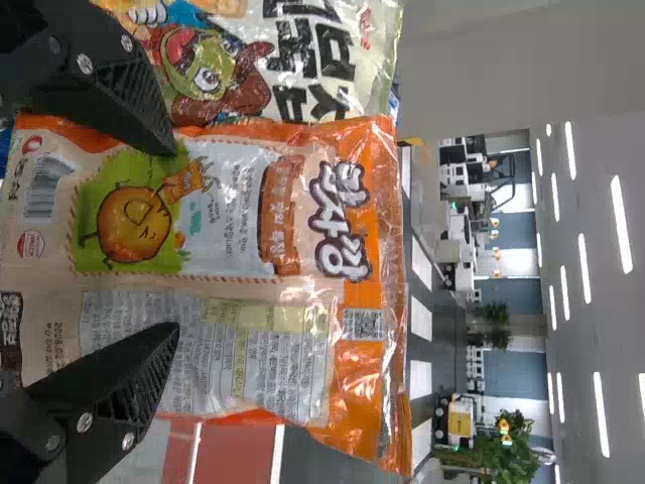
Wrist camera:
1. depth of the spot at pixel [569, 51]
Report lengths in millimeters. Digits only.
1571
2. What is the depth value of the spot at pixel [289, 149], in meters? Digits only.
0.171
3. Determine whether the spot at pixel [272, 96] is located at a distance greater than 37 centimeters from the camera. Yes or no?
no
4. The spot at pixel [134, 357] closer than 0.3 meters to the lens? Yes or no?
yes
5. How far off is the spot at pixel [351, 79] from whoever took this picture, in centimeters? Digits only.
22.4
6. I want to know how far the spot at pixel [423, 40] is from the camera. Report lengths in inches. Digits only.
64.2
